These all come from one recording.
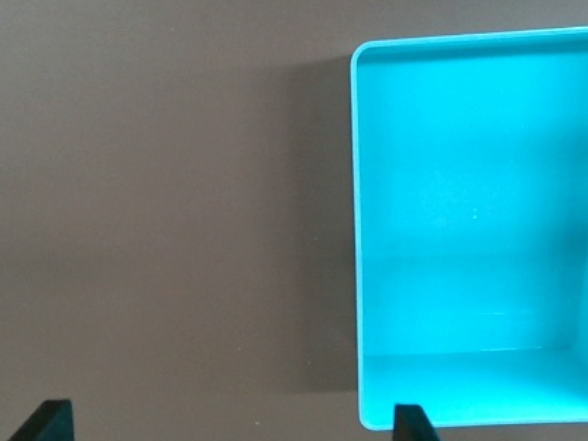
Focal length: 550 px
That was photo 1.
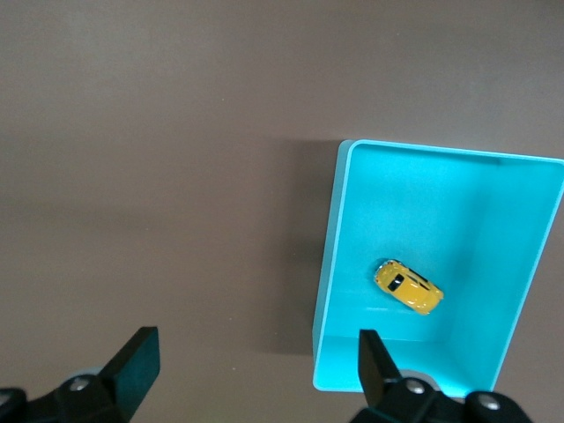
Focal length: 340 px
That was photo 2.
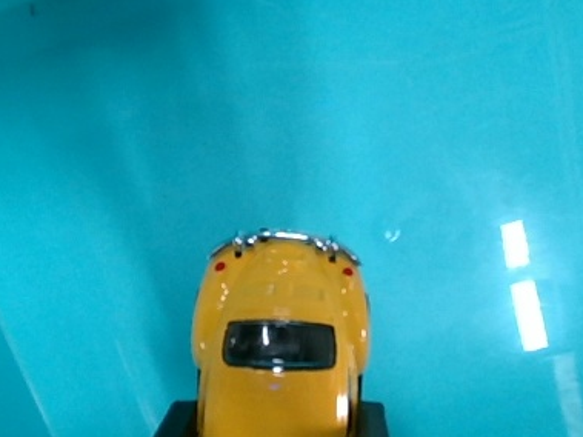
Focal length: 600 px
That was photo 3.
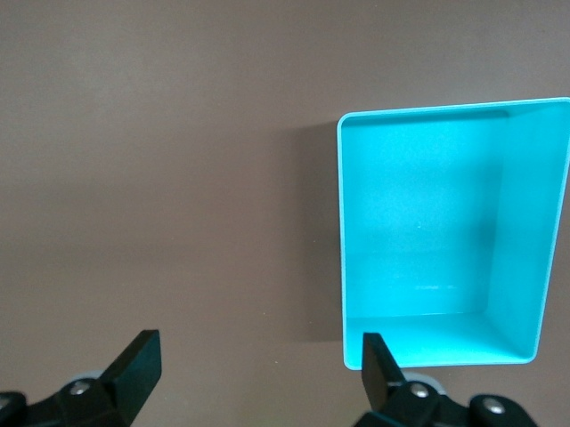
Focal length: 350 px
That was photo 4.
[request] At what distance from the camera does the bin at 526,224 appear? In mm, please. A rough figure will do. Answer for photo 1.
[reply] Its depth is about 521 mm.
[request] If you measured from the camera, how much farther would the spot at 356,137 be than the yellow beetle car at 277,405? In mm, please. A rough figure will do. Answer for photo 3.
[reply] 70 mm, approximately.
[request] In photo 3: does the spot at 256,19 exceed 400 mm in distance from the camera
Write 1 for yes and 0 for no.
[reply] 0
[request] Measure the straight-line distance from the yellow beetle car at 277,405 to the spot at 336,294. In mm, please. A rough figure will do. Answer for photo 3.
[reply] About 30 mm apart.
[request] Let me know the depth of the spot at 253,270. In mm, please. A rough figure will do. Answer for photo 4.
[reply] The spot at 253,270 sits about 517 mm away.
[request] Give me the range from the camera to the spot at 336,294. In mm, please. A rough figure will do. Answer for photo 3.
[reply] 147 mm, roughly.
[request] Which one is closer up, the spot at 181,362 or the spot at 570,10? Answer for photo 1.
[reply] The spot at 570,10 is the nearer one.
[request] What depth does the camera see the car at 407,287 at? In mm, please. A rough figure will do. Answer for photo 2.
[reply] About 475 mm.
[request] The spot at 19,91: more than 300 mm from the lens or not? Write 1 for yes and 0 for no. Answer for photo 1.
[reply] 1
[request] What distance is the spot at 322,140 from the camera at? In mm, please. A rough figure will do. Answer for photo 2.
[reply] About 445 mm.
